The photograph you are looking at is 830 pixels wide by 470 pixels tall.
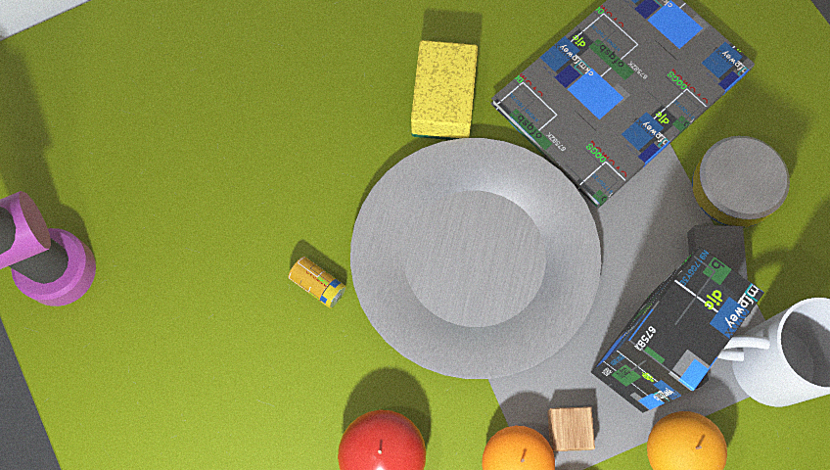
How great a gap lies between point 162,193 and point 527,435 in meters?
0.425

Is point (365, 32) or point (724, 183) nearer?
point (724, 183)

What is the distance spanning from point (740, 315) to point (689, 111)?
0.285 metres

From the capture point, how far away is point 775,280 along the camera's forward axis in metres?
0.855

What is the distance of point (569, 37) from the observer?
0.918m

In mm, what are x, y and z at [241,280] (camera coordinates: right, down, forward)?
(-168, 44, 861)

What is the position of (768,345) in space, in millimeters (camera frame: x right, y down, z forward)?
(294, 91, 741)

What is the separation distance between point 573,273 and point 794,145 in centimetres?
26.8

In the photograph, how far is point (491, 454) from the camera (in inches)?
30.01

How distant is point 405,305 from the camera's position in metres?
0.842

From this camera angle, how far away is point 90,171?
89.6 centimetres

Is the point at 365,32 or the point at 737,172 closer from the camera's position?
the point at 737,172

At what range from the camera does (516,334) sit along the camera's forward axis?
83.2 cm

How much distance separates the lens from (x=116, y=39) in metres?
0.940

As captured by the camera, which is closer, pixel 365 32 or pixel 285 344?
pixel 285 344

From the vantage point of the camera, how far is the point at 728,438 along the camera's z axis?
812 millimetres

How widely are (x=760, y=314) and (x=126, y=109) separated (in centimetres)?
65.9
